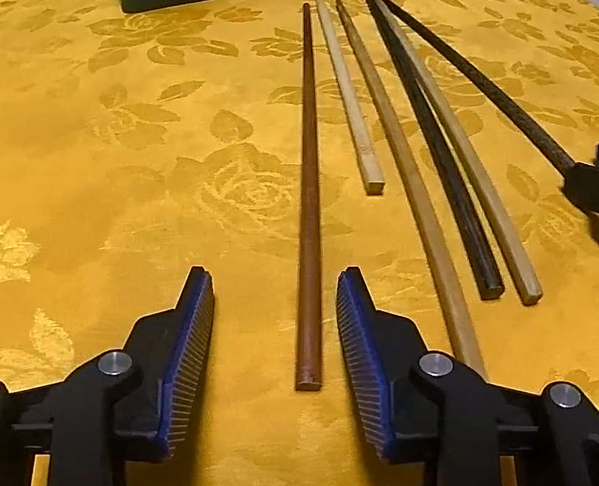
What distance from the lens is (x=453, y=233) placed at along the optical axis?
15.4cm

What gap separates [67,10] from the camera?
26.8 centimetres

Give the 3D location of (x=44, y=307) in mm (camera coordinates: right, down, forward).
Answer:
(-81, 23, 124)

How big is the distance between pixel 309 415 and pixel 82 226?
101 millimetres

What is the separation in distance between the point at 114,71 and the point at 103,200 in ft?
0.327

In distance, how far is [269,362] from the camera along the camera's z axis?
0.399ft

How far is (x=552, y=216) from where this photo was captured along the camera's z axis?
16.2cm

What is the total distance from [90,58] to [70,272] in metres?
0.153

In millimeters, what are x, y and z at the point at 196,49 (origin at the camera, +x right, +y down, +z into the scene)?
(-58, -109, 229)

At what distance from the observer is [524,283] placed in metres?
0.134

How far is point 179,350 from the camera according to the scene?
0.084 metres

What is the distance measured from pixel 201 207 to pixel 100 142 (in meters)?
0.062

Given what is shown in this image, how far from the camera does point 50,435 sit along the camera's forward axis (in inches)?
2.51

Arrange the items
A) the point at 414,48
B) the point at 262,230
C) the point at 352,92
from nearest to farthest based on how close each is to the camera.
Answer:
the point at 262,230 → the point at 352,92 → the point at 414,48

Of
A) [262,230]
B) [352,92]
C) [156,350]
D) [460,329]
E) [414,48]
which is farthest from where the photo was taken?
[414,48]

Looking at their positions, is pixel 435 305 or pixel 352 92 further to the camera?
pixel 352 92

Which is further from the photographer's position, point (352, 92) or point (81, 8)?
point (81, 8)

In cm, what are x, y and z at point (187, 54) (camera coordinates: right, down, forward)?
(-6.2, -10.4, 22.5)

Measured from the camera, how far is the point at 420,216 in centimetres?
15.4

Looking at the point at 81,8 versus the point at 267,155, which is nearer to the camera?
the point at 267,155

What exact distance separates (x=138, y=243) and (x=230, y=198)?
37mm

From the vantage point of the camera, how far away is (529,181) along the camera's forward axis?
0.174m

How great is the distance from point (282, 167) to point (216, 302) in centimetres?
6.4
